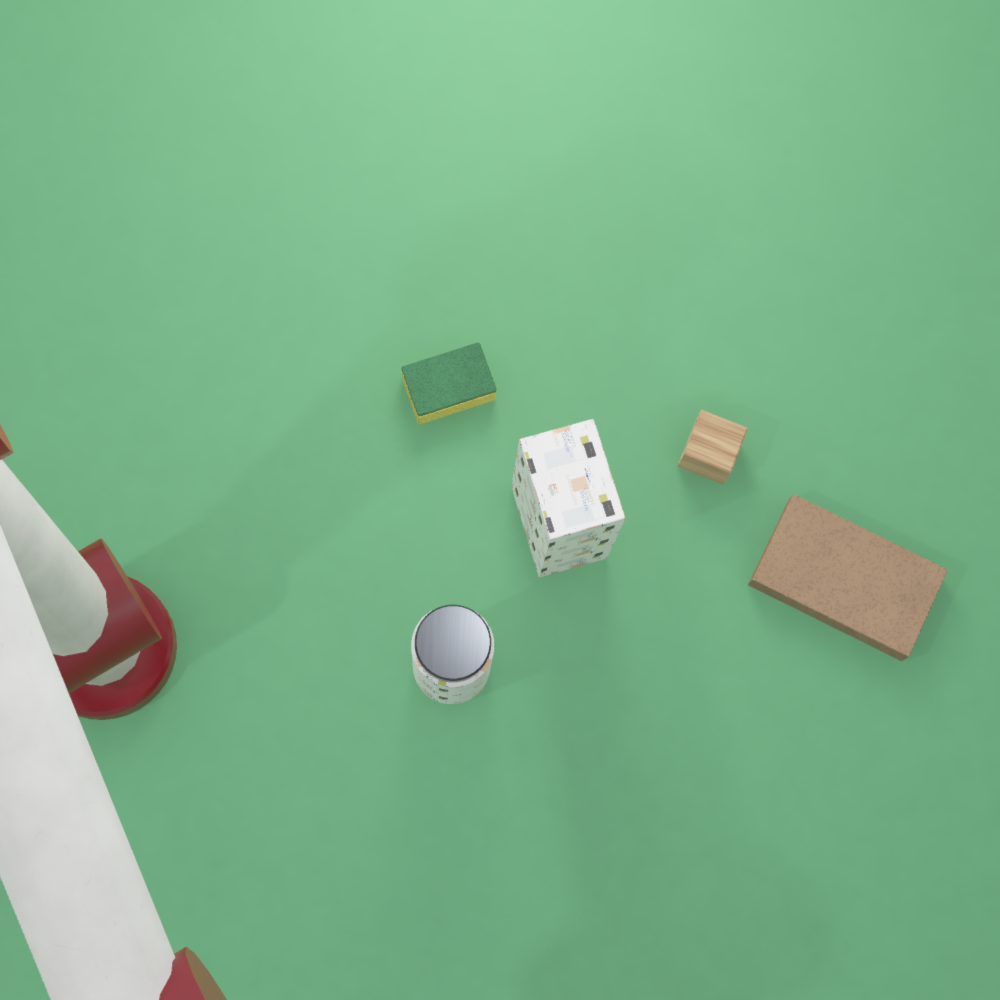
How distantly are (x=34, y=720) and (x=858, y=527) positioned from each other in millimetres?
934

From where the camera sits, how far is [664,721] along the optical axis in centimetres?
174.7

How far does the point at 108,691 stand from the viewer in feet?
5.57

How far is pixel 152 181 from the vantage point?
1.87 metres

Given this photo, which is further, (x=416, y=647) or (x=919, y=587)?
(x=919, y=587)

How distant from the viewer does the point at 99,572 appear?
155.4 cm

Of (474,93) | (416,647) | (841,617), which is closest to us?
(416,647)

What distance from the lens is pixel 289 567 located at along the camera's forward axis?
177.0 cm

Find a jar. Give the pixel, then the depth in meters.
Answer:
[452,653], 1.604 meters

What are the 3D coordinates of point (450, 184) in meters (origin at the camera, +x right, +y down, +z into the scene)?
(-0.053, -0.338, 1.877)

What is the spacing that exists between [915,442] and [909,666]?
9.29 inches

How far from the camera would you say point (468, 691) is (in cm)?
167.2

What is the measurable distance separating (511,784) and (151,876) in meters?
0.36

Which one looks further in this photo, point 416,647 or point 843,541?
point 843,541

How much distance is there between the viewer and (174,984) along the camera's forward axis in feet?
3.74

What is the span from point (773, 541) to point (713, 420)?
13.6 cm

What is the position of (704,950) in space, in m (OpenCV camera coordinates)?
(0.198, 0.436, 1.695)

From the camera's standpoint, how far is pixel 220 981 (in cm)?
167.1
